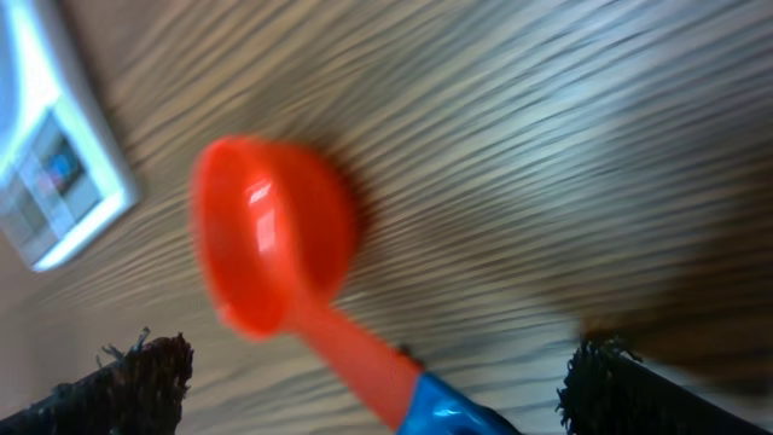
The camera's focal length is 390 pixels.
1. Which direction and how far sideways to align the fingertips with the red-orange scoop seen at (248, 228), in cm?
left 4.9 centimetres
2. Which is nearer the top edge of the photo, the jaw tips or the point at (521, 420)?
the jaw tips
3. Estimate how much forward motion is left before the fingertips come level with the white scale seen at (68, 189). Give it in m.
0.134 metres
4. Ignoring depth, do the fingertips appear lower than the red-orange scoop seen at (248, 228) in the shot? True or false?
true
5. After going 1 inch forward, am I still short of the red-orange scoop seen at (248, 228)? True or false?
true
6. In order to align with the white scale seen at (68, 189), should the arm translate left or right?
left
